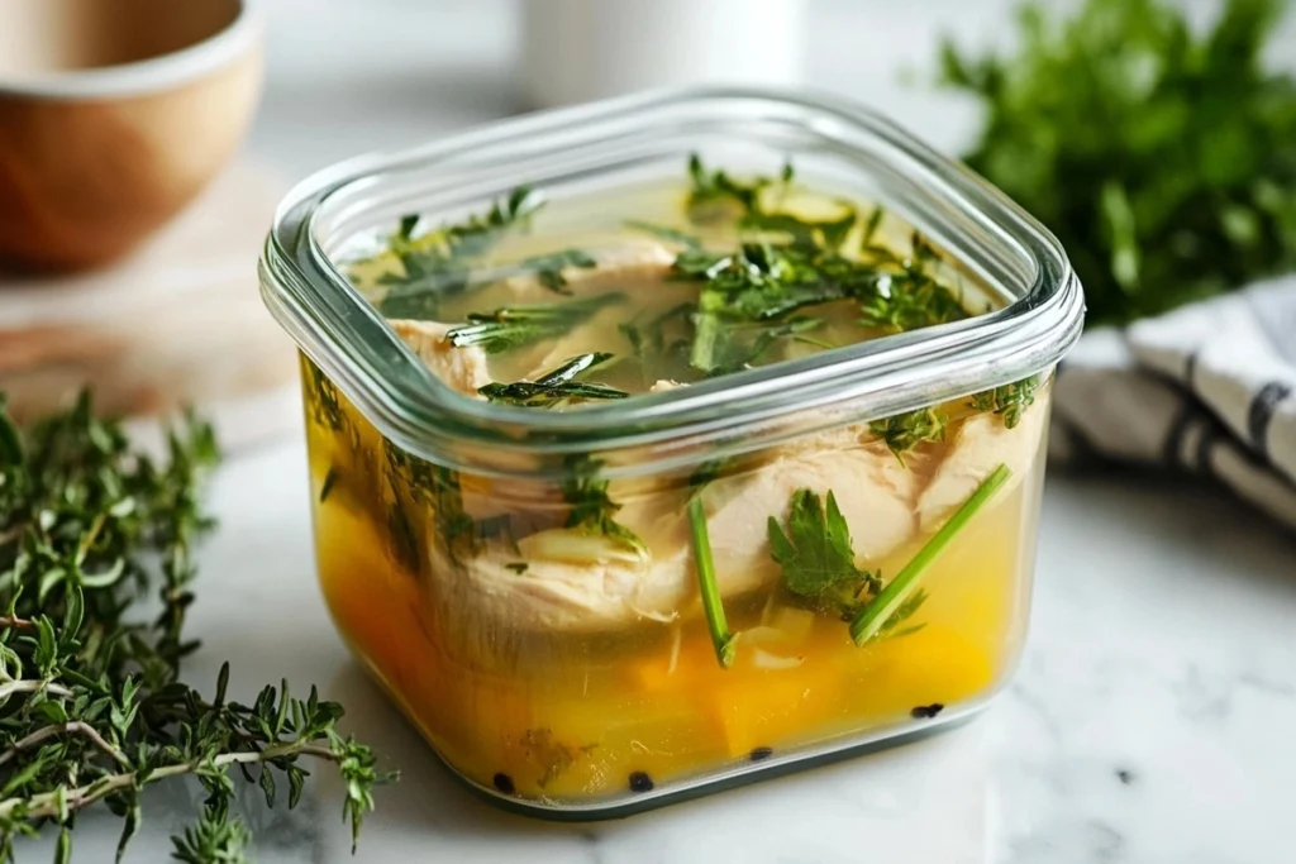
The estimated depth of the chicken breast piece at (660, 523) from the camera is fifty-two centimetres.
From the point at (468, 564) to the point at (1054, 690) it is sixteen centimetres.
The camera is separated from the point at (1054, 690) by sixty-one centimetres.
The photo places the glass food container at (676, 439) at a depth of fifty-one centimetres.
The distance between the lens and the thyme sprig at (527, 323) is fifty-seven centimetres.
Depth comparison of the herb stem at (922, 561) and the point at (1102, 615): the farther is the point at (1102, 615).
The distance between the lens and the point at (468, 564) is fifty-two centimetres.
